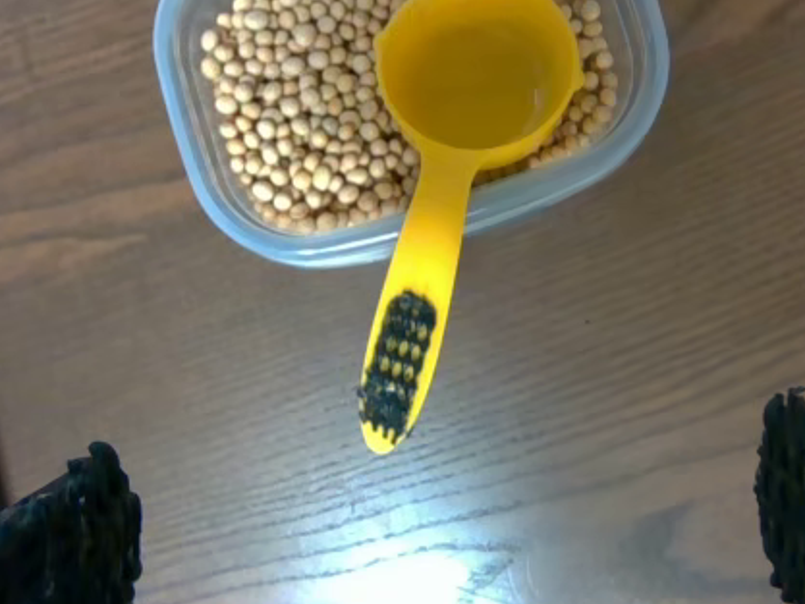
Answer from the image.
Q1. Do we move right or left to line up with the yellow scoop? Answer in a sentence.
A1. I'd say right.

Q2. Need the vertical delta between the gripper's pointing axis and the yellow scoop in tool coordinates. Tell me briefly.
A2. Roughly 1.9in up.

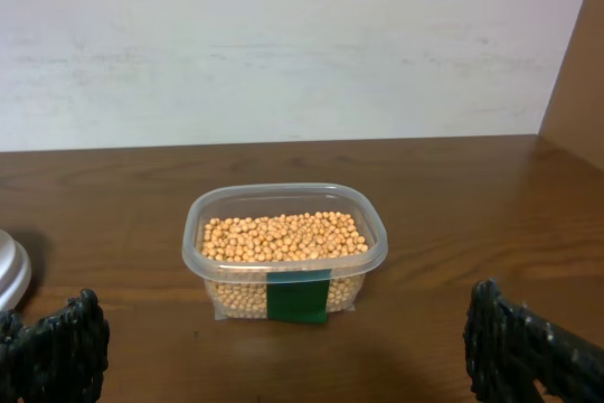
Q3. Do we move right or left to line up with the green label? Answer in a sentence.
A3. I'd say right.

